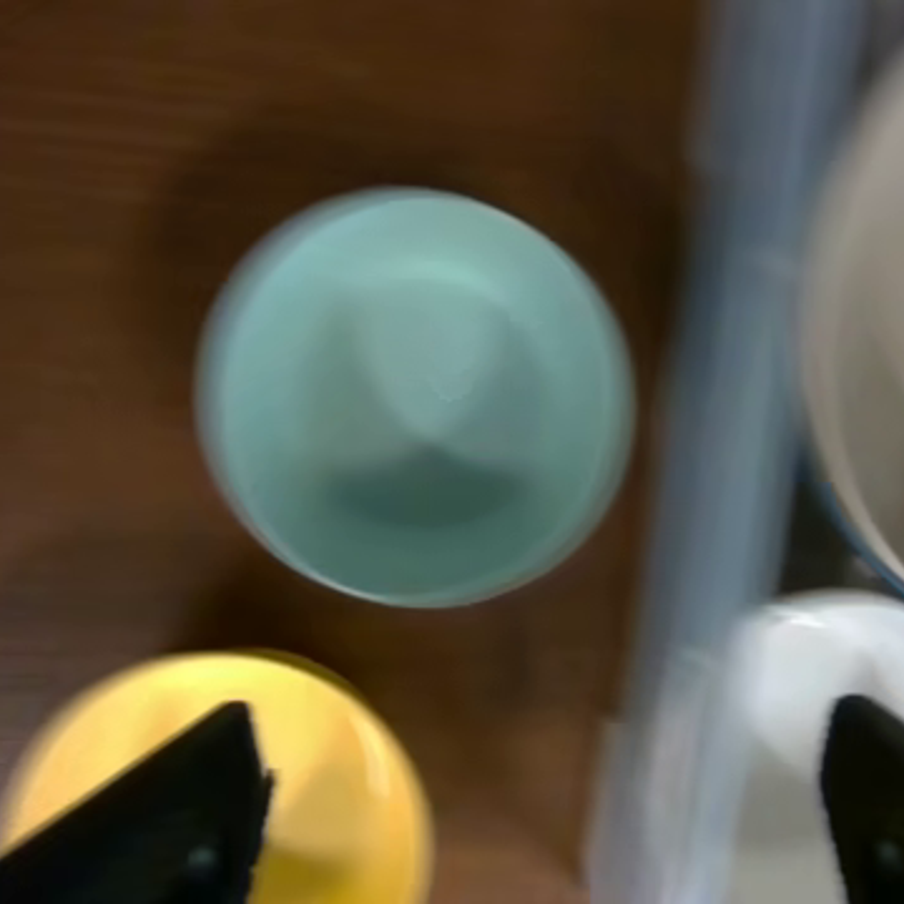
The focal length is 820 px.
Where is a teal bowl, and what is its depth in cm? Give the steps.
Pixel: (418, 380)
Opposite edges: (414, 192), (414, 606)
Size in the image = 606 - 192 = 414 px
Physical size ~ 13.5 cm
Distance = focal length * physical size / size in the image = 820 * 13.5 / 414 = 26.7 cm
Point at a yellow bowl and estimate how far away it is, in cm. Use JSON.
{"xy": [345, 855], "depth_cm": 28.1}
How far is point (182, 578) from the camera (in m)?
0.276
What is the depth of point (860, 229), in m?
0.247
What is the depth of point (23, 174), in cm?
26.3
